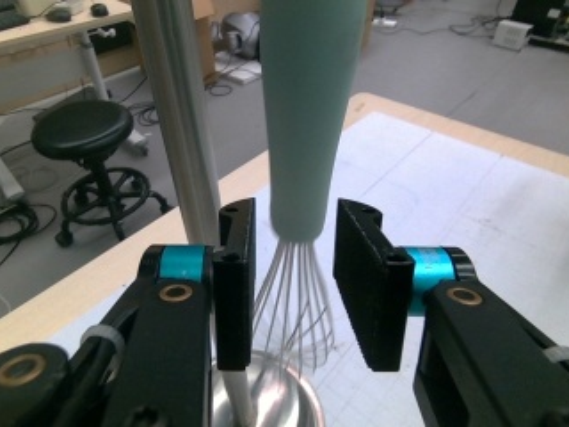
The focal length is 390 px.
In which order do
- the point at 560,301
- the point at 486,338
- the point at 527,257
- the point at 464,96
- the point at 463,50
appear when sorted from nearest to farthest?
1. the point at 486,338
2. the point at 560,301
3. the point at 527,257
4. the point at 464,96
5. the point at 463,50

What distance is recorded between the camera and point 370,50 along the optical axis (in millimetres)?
2727

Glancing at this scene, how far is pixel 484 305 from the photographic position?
68mm

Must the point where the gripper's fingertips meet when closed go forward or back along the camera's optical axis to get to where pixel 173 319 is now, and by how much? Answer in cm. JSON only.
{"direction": "back", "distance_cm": 5.3}

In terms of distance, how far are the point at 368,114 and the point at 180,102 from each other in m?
0.716

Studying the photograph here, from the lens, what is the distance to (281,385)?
379mm

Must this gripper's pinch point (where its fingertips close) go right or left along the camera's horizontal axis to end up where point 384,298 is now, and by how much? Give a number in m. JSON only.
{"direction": "right", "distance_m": 0.017}

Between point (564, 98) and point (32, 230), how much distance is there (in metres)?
2.714

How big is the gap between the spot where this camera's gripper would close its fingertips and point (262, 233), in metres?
0.430

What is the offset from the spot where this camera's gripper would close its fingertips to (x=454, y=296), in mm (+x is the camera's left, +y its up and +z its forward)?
(-28, -7, -43)

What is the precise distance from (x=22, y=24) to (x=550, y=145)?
2272 mm

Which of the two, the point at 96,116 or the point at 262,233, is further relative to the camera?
the point at 96,116

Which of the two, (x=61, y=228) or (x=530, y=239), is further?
(x=61, y=228)

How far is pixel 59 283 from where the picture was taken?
0.475m

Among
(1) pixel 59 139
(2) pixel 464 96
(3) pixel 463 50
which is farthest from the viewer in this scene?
(3) pixel 463 50

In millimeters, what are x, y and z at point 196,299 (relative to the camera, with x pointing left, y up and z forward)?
(15, -15, 67)

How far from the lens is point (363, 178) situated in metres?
0.637

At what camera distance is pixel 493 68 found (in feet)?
8.254

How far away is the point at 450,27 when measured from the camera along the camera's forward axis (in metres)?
3.081

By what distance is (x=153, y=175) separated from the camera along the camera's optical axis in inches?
66.96

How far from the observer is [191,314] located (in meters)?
0.063

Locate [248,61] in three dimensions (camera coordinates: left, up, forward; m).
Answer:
(0.241, 0.991, 2.502)

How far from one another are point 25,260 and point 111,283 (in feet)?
3.684

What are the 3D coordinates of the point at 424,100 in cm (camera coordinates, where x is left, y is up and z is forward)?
(-77.1, 62.7, 219.1)

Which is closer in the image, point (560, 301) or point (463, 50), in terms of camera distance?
point (560, 301)

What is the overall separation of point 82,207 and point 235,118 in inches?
38.59

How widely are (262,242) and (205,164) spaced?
0.379m
